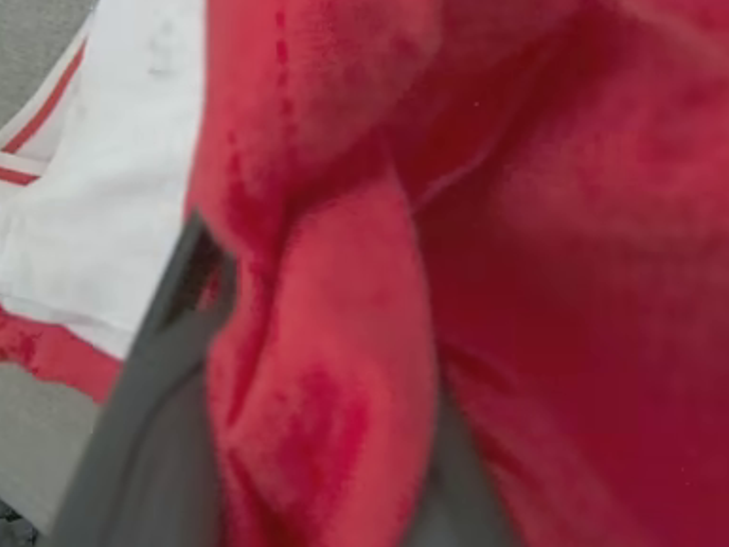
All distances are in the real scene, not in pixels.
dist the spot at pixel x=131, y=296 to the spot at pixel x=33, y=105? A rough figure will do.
8 cm.
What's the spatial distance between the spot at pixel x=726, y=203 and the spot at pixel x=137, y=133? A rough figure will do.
14 cm.
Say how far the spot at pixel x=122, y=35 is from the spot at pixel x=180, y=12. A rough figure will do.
2 cm.
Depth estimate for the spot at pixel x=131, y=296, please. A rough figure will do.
22 cm.
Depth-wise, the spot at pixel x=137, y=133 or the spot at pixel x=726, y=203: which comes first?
The spot at pixel x=726, y=203.
